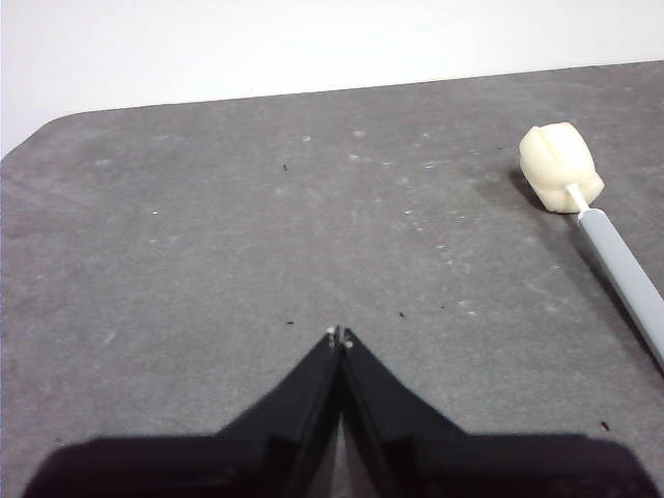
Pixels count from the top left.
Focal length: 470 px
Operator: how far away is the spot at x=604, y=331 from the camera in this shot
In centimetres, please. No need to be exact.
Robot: 28 cm
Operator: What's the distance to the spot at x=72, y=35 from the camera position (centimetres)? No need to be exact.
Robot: 66 cm
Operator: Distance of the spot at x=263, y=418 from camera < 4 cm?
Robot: nope
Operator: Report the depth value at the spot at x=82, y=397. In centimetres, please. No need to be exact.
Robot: 26 cm
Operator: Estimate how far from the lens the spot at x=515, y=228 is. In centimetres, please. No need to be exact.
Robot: 39 cm
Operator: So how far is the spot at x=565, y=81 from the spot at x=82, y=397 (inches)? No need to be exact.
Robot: 29 in
